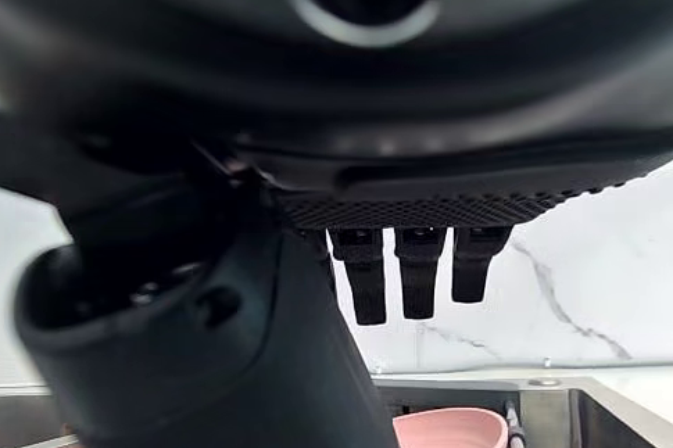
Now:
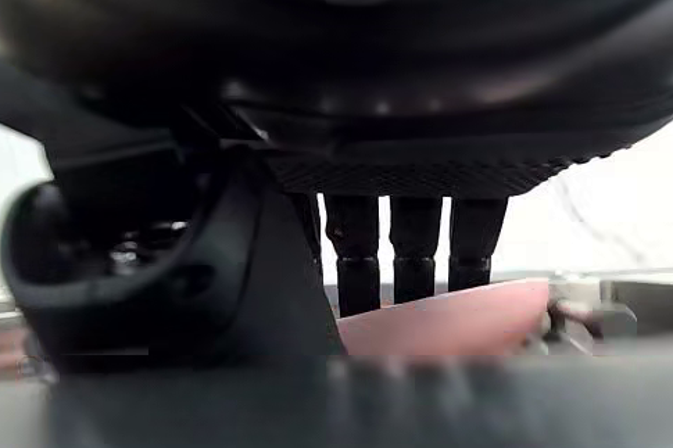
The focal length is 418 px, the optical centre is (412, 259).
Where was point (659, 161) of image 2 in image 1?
[658, 268]
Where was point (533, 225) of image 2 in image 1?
[541, 316]
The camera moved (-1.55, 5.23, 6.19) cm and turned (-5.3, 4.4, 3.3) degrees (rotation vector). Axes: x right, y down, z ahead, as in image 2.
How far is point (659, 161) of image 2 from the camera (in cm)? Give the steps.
Same point in image 1: (658, 268)
Lens distortion: small
Without the rotation = (658, 268) rotated by (5.3, -4.4, -3.3) degrees = (616, 217)
Parallax in y = 217 − 161 = 56 px
Pixels from centre = 217 − 259 = -42 px
Depth = (focal length × move down − pixels from centre × move ahead) ÷ parallax = (418 × 5.23 − (-42) × 6.19) ÷ 56 = (2186.14 − (-259.98)) ÷ 56 = 2446.12 ÷ 56 = 43.7 cm
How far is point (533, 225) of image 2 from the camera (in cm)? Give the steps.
Same point in image 1: (541, 316)
Lens distortion: small
Without the rotation = (541, 316) rotated by (5.3, -4.4, -3.3) degrees = (508, 270)
Parallax in y = 270 − 225 = 45 px
Pixels from centre = 270 − 259 = 11 px
Depth = (focal length × move down − pixels from centre × move ahead) ÷ parallax = (418 × 5.23 − 11 × 6.19) ÷ 45 = (2186.14 − 68.09) ÷ 45 = 2118.05 ÷ 45 = 47.1 cm
